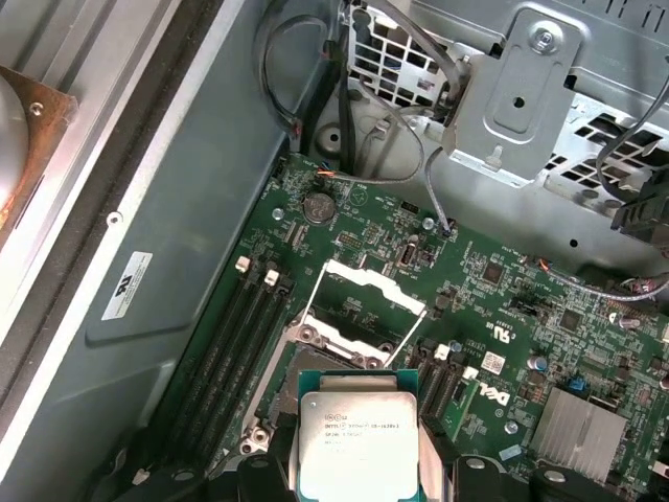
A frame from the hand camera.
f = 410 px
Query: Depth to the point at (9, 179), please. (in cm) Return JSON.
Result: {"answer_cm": 28.9}
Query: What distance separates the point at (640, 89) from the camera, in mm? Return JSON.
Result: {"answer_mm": 198}
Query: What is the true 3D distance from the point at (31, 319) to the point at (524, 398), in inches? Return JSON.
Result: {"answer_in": 10.5}
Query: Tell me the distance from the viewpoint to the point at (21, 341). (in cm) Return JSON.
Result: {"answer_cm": 12.3}
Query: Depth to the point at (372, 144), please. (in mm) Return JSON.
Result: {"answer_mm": 301}
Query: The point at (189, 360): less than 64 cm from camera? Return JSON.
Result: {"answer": true}
